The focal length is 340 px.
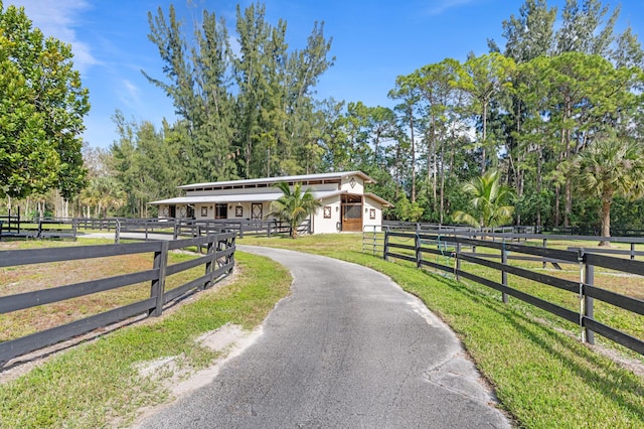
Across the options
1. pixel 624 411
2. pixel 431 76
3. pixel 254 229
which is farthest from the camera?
pixel 431 76

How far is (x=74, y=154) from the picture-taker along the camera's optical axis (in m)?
21.3

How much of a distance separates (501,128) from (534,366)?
47293 millimetres

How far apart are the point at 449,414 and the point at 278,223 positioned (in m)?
22.9

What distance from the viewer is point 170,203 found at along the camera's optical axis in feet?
120

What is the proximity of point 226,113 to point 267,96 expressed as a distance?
20.2 feet

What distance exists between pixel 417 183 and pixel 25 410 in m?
44.0

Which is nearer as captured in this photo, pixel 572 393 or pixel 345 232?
pixel 572 393

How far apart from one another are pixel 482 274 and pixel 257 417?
9164mm

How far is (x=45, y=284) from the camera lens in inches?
317

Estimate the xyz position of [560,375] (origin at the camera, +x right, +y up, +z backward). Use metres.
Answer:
(2.37, -1.59, -3.36)

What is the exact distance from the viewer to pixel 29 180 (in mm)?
17719

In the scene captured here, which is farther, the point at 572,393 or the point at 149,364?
the point at 149,364

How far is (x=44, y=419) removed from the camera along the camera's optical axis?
8.15ft

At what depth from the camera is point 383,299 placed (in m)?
6.73

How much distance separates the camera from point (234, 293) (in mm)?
6910

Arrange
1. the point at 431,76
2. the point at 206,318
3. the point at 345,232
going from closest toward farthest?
the point at 206,318
the point at 345,232
the point at 431,76

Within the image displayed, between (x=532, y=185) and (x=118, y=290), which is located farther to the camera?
(x=532, y=185)

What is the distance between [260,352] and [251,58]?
4832cm

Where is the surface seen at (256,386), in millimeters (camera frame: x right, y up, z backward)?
(-618, -1608, -3178)

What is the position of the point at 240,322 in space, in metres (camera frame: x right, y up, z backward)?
(-1.22, -1.63, -5.11)

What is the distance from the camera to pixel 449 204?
1565 inches

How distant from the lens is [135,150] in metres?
53.0
